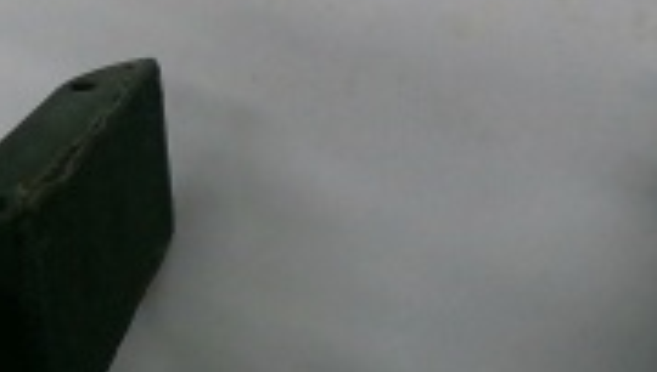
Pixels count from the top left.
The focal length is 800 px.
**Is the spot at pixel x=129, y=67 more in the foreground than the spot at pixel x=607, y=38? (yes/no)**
Yes.

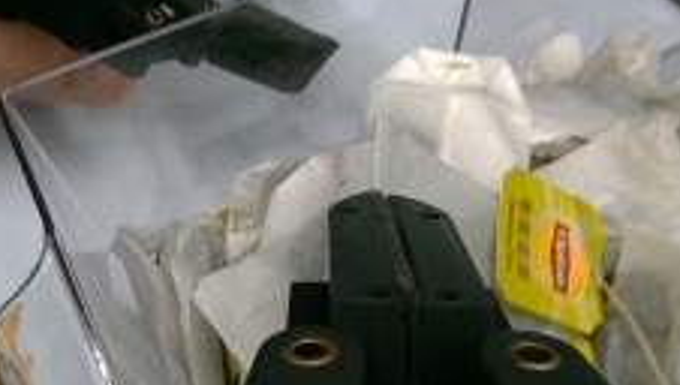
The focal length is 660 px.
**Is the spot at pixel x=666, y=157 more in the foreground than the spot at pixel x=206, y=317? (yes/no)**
No.

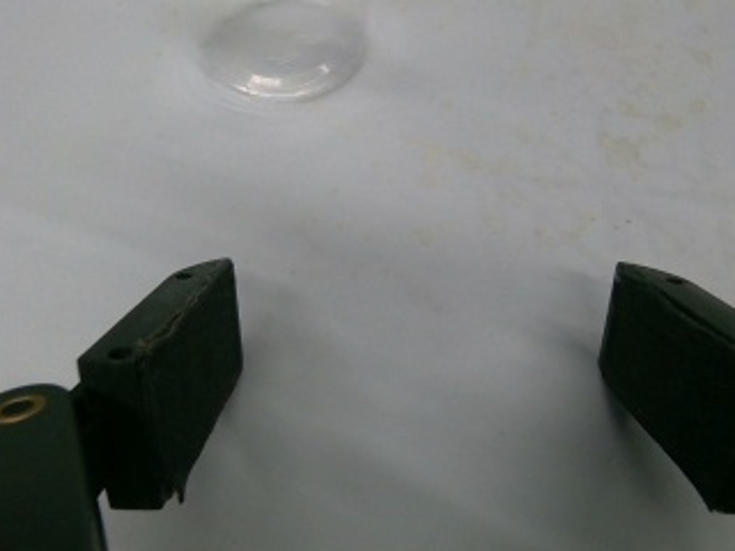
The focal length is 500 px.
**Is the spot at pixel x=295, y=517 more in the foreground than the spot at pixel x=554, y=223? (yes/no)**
Yes.

